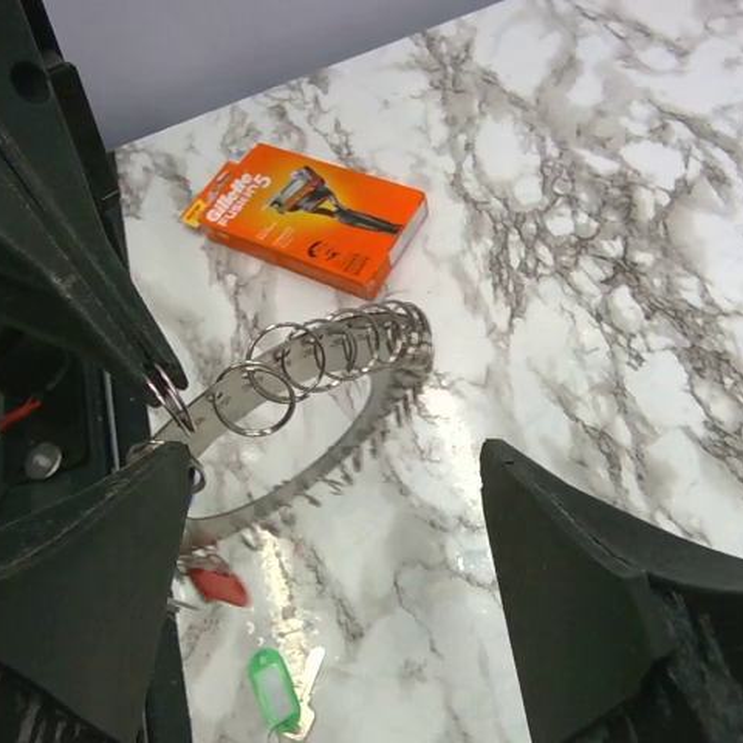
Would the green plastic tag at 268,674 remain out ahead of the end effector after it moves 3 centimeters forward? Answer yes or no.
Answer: no
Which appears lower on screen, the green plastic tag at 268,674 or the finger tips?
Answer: the green plastic tag at 268,674
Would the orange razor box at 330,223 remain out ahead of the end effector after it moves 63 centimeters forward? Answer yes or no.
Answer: no
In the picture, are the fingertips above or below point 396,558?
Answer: above
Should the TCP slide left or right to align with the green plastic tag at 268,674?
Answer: left
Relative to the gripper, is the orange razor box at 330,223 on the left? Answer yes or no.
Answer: yes
